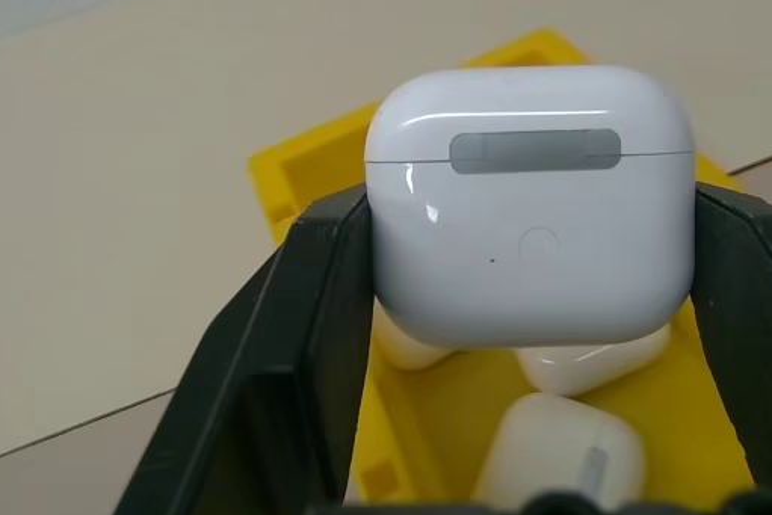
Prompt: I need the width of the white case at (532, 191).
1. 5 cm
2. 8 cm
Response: 1.

